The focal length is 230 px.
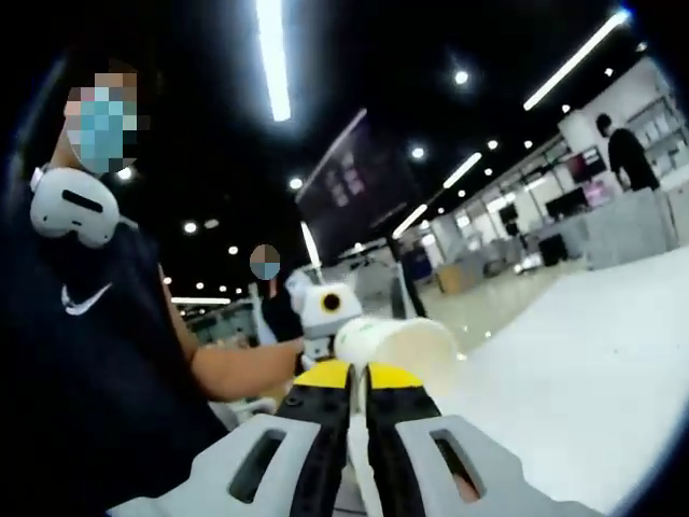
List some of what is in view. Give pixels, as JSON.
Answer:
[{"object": "dark shirt", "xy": [97, 355]}, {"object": "paper cup", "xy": [401, 345]}, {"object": "table", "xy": [581, 366]}]

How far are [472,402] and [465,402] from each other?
0.019 meters

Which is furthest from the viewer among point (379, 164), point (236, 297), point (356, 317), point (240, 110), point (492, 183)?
point (236, 297)

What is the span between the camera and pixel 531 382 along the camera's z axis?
1.192 feet

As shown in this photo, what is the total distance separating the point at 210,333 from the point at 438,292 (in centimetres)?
696.9

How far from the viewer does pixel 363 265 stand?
7109 mm

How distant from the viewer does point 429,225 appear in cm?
619.8

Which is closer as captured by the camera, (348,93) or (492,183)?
(348,93)

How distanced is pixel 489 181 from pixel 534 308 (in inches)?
223.10

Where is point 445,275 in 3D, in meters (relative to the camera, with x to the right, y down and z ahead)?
(2.307, 0.331, 5.589)

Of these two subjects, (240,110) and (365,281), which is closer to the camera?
(240,110)

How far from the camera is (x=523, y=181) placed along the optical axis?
14.334 ft

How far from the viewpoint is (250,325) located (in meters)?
6.007

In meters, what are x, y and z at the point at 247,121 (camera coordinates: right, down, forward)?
(-0.976, -1.270, 1.601)

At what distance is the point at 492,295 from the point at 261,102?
4.653m

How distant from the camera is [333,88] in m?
1.626

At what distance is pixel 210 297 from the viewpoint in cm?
593.0

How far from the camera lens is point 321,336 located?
269 mm
